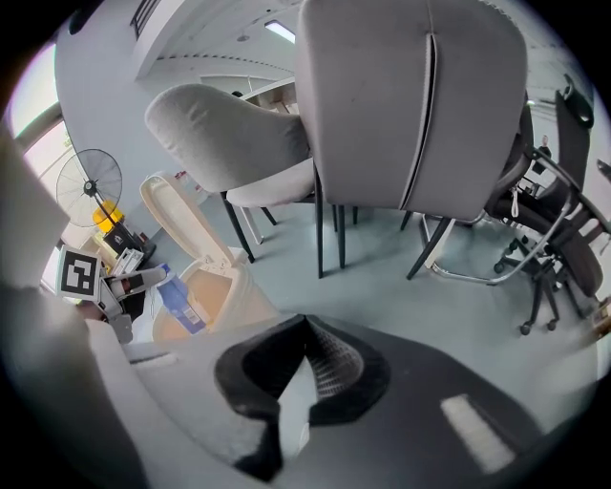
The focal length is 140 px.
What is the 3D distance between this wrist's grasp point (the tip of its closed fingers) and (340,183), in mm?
276

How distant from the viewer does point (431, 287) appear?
21.38 inches

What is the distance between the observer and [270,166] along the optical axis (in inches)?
12.35

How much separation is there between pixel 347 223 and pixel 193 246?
0.857 metres

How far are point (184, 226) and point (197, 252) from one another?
9.0 centimetres

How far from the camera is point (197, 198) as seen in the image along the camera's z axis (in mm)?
1758

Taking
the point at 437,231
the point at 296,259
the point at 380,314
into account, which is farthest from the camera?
the point at 296,259

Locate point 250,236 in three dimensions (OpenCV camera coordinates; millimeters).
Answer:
(-423, -60, 1045)

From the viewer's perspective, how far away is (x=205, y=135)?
0.674 ft

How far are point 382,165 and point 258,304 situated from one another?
399 millimetres

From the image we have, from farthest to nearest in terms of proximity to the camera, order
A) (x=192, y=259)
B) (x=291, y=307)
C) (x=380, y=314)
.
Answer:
(x=192, y=259), (x=291, y=307), (x=380, y=314)

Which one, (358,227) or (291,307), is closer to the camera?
(291,307)

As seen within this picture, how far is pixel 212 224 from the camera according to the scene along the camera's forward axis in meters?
1.311

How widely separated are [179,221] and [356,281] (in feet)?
2.267

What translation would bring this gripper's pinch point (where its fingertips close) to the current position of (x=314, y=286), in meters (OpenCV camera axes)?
(0.045, 0.149, 0.577)

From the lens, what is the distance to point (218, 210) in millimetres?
1517

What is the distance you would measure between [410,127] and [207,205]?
2.195 m

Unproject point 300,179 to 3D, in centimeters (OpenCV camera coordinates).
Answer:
(-2.3, -22.7, 47.5)

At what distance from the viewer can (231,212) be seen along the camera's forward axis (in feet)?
2.172

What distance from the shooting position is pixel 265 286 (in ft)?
2.395

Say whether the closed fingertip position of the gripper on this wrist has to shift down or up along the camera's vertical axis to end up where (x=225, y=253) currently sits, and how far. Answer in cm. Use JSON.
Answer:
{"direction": "up", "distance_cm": 3.6}

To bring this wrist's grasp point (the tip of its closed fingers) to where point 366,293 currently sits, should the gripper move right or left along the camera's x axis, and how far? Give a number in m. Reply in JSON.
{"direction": "right", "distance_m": 0.274}

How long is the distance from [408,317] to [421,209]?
0.466 meters

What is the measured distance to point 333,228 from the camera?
3.044 feet

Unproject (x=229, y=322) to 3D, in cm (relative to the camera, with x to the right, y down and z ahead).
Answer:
(-14.4, 14.6, 23.2)

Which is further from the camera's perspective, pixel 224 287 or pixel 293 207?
pixel 293 207

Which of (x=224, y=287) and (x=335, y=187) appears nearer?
(x=335, y=187)
